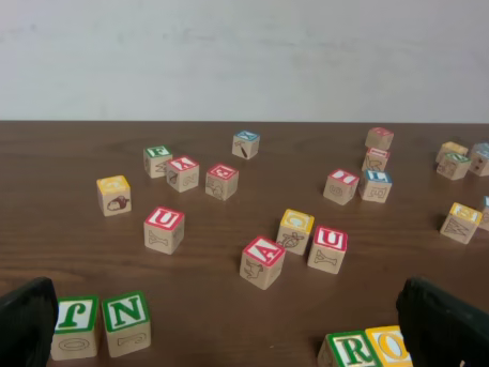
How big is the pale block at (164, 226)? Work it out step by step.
Physical span: about 4.0 cm
Endpoints: (158, 250), (169, 210)
Span in the image = sqrt((169 - 158)^2 + (250 - 210)^2) = 41 px
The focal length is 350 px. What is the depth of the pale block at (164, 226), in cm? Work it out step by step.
Distance = focal length * physical span / span in the image = 350 * 4.0 / 41 = 34.1 cm
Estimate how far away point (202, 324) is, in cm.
27.5
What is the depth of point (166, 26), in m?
0.534
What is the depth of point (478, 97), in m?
0.708
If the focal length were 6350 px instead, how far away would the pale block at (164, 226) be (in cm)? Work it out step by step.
Distance = focal length * physical span / span in the image = 6350 * 4.0 / 41 = 619.5 cm
